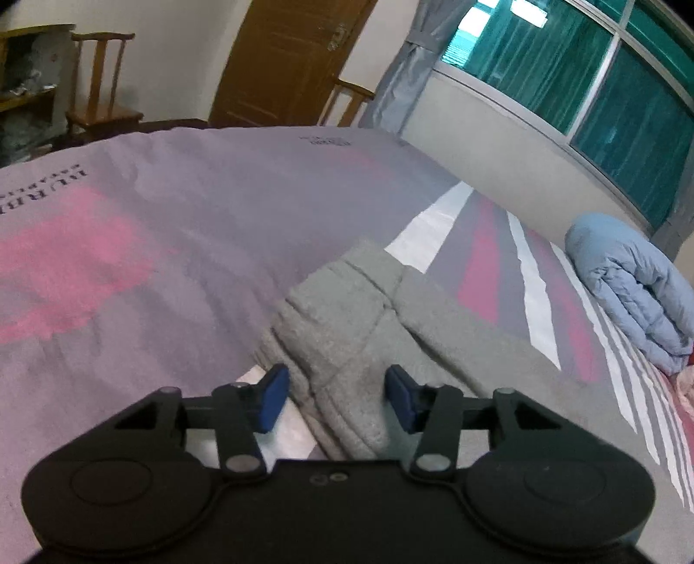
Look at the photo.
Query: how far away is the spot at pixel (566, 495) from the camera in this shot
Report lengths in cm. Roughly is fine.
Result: That's 4 cm.
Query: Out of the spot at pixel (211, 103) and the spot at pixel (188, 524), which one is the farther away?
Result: The spot at pixel (211, 103) sits farther back.
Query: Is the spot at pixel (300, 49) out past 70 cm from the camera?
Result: yes
